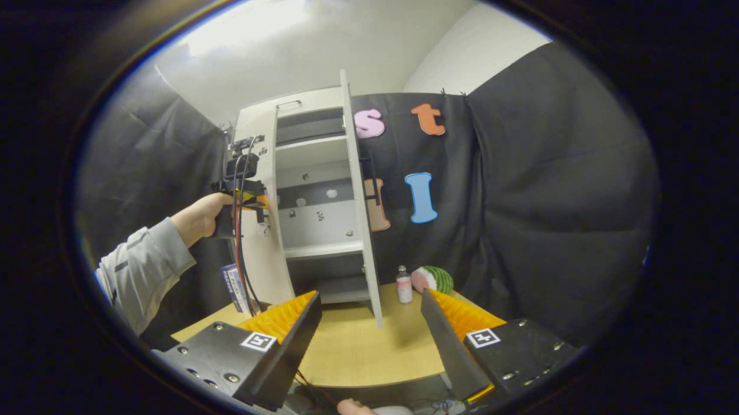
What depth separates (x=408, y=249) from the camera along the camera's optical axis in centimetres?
110.3

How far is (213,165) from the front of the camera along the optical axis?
1046 millimetres

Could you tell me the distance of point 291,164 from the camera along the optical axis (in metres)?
0.88

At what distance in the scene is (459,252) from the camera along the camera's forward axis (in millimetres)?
1107

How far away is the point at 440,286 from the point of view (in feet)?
2.46

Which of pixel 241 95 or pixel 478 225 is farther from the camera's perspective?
pixel 241 95

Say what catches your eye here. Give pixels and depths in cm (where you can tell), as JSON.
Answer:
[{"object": "wooden table", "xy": [357, 346], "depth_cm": 47.5}, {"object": "watermelon-like ball", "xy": [435, 279], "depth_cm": 76.7}, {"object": "small pink bottle", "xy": [404, 285], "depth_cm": 79.3}, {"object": "small box", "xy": [231, 287], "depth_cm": 67.4}, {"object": "grey sleeve", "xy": [140, 263]}]

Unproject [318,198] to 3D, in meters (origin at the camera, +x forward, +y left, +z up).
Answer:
(0.970, 0.265, 0.055)

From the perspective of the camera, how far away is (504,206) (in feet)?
3.00

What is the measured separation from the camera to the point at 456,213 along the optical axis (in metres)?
1.08

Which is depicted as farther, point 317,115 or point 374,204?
point 374,204

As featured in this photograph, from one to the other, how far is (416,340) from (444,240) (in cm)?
74.2

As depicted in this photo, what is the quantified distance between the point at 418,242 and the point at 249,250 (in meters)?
0.90

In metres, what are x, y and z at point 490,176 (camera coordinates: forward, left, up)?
(1.011, -0.756, 0.229)

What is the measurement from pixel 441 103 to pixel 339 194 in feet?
3.35

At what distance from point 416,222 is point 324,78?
2501 mm

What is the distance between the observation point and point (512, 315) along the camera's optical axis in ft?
2.57
